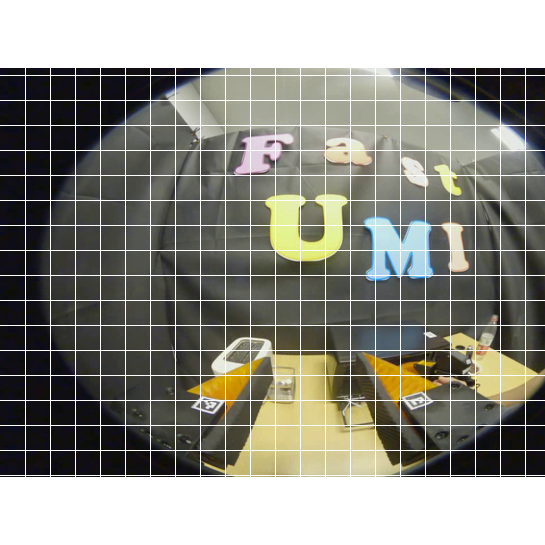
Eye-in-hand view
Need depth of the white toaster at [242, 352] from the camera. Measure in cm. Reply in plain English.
Along the camera's viewing axis, the white toaster at [242, 352] is 49.7 cm out.
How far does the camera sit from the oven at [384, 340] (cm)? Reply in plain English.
The distance between the lens and the oven at [384, 340] is 41.1 cm.
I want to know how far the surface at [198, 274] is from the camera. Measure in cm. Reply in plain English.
By my estimate, the surface at [198, 274] is 74.8 cm from the camera.
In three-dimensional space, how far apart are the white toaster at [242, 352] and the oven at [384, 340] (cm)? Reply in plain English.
The distance separating the white toaster at [242, 352] and the oven at [384, 340] is roughly 42.2 cm.
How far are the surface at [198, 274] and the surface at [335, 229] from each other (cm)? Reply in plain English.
The surface at [198, 274] and the surface at [335, 229] are 62.0 cm apart.
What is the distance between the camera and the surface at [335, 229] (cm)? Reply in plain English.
In this image, the depth of the surface at [335, 229] is roughly 70.0 cm.
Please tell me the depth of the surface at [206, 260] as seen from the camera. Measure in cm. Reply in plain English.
Seen from the camera, the surface at [206, 260] lies at a depth of 74.8 cm.
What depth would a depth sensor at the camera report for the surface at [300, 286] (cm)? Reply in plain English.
By my estimate, the surface at [300, 286] is 71.4 cm from the camera.
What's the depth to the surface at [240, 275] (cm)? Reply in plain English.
The range from the camera to the surface at [240, 275] is 73.9 cm.
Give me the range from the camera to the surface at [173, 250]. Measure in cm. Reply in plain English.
The camera's distance to the surface at [173, 250] comes out to 75.0 cm.
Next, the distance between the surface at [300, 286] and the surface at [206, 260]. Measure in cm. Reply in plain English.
Measured point to point, the surface at [300, 286] and the surface at [206, 260] are 41.9 cm apart.
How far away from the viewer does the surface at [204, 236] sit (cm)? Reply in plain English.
The camera's distance to the surface at [204, 236] comes out to 75.1 cm.
